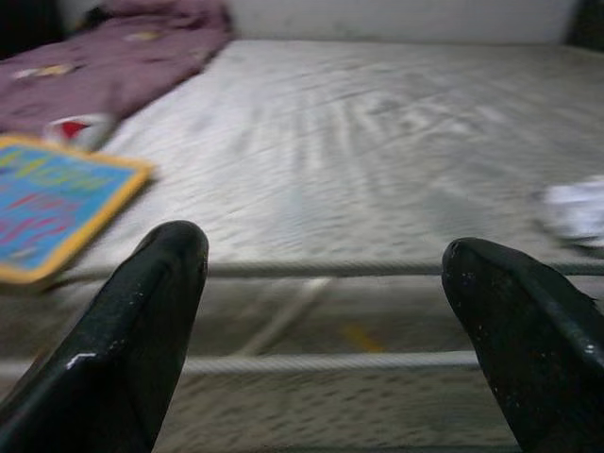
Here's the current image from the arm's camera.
(1) How far off is pixel (119, 314) from whoever took this picture? Answer in cm.
Solution: 6.0
(2) How much further away from here is pixel (211, 381) than pixel (186, 290)? Answer in cm.
Solution: 21.6
(3) what is distance between pixel (425, 110) and pixel (503, 264)
Answer in cm.
Solution: 63.6
